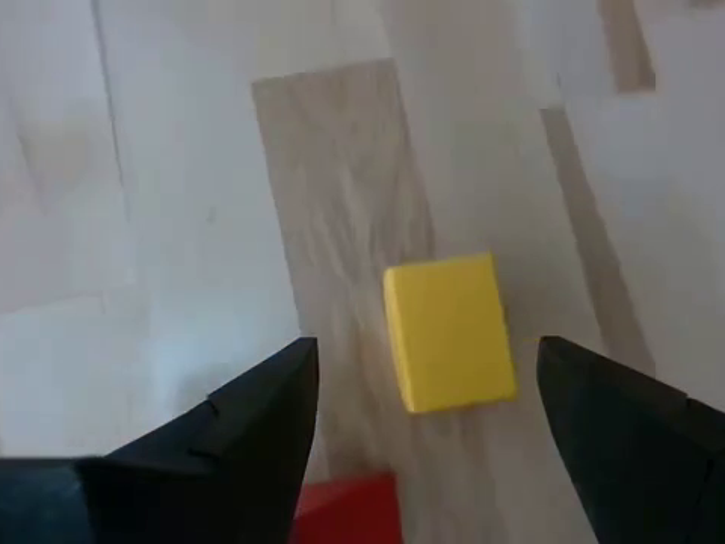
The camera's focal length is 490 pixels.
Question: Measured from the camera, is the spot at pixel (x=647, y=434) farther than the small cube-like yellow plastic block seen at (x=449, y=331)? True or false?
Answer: False

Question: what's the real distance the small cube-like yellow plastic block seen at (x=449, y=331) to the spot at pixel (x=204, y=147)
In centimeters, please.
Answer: ~9.4 cm

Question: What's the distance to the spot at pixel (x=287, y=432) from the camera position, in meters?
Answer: The spot at pixel (x=287, y=432) sits about 0.083 m away.

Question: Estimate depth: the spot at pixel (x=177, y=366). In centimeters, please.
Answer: Looks like 14.4 cm.

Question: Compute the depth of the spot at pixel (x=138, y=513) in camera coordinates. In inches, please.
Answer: 1.7 in or so.

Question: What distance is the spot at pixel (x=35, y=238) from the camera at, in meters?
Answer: 0.147 m, roughly.

